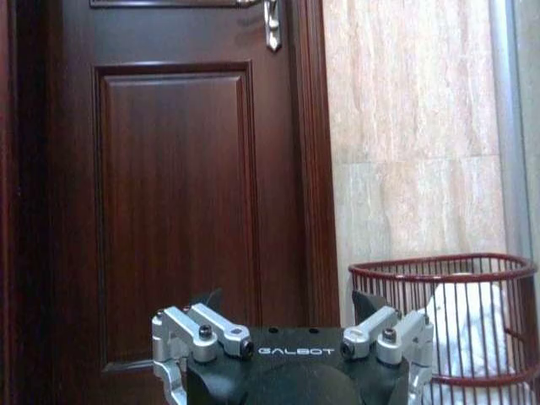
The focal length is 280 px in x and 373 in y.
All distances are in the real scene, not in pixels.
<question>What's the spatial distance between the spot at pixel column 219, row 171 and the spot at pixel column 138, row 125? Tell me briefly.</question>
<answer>They're about 9.6 in apart.</answer>
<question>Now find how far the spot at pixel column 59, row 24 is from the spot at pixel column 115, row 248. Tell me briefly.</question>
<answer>Approximately 19.2 in.</answer>
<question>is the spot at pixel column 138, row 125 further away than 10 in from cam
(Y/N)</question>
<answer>Y</answer>
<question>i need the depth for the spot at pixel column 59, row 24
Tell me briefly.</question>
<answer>I'd say 29.7 in.</answer>
